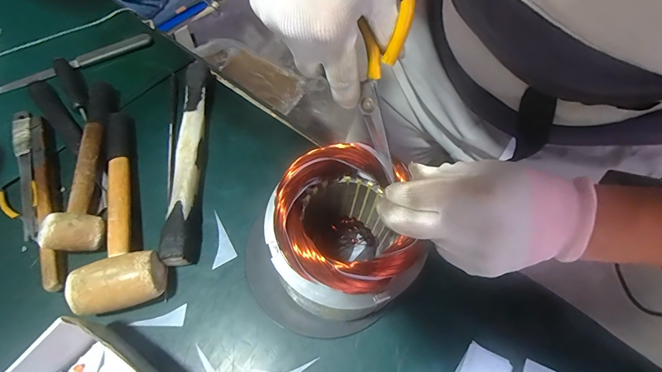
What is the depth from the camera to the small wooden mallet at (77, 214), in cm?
47.7
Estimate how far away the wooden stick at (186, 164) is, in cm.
50.1
